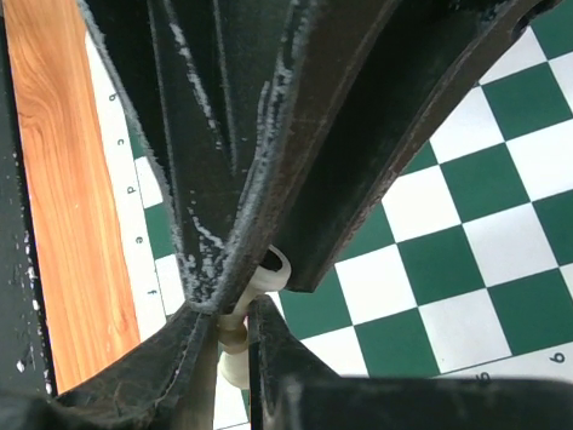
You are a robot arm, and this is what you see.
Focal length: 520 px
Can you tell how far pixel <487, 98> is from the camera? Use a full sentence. The camera sees pixel <487, 98> at a depth of 307 mm.
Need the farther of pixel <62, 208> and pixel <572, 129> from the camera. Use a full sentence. Measured from the camera, the farther of pixel <62, 208> and pixel <572, 129> is pixel <62, 208>.
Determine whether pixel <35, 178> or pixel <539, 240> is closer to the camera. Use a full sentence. Checking pixel <35, 178> against pixel <539, 240>, the one with less depth is pixel <539, 240>.
